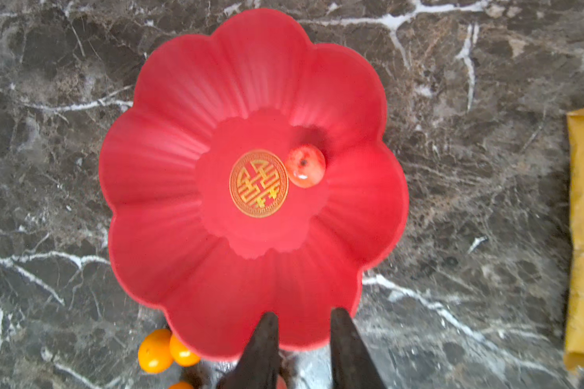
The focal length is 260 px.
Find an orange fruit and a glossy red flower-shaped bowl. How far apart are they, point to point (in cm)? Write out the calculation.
Orange fruit: pixel (154, 356), depth ≈ 23.5 cm
Glossy red flower-shaped bowl: pixel (230, 245), depth ≈ 25.6 cm
Difference in the image plane ≈ 10.8 cm
Depth difference = 25.6 - 23.5 = 2.1 cm
Straight-line distance = √(difference in the image plane² + depth difference²) = √(10.8² + 2.1²) = 11.0 cm
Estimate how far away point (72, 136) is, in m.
0.30
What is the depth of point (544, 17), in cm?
22.0
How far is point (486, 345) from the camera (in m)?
0.21
